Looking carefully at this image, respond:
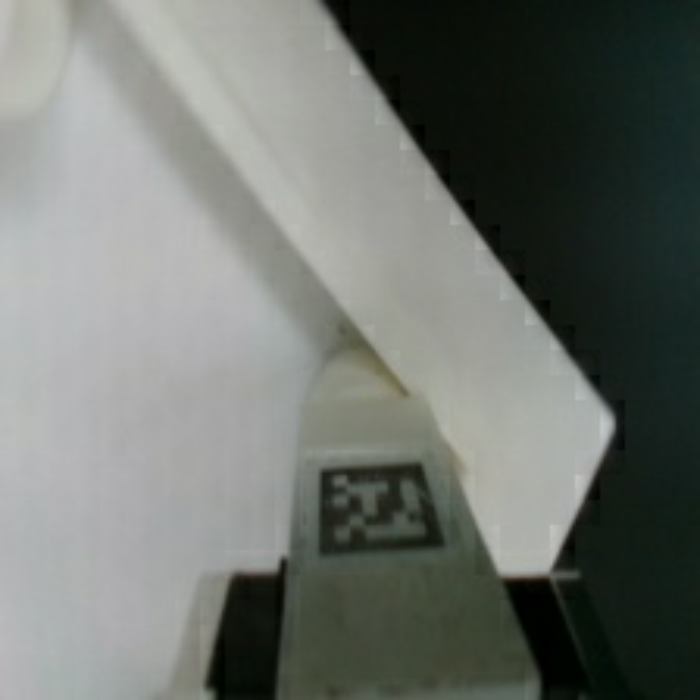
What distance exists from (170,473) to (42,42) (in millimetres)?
71

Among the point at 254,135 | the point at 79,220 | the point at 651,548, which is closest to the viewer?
the point at 254,135

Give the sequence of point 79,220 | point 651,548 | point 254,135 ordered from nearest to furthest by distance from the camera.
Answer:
1. point 254,135
2. point 79,220
3. point 651,548

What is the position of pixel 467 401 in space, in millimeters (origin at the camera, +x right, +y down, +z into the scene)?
(27, 8, 119)

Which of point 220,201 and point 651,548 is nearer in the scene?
point 220,201

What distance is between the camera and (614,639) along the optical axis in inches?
6.28

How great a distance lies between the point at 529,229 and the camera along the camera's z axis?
0.467 feet

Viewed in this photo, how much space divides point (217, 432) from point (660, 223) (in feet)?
0.44

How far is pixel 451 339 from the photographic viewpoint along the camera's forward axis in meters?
0.12

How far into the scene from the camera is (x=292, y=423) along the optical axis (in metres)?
0.14

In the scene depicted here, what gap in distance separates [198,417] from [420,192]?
7.5cm

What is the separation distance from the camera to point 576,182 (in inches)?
5.56

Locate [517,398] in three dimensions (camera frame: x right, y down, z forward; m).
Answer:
(0.039, 0.007, 0.120)

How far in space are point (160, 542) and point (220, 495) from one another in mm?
20

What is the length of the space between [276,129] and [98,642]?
4.20 inches

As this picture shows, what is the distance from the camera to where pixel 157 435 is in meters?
0.14

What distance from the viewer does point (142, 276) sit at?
13.8 centimetres

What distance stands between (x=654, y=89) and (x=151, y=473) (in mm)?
156

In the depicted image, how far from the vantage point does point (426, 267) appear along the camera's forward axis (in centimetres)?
11.4

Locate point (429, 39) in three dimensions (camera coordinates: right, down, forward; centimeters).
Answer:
(2.0, -4.7, 13.4)

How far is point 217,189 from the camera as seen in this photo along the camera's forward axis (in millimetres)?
136

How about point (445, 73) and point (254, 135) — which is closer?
point (254, 135)

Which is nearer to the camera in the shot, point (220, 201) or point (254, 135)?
point (254, 135)
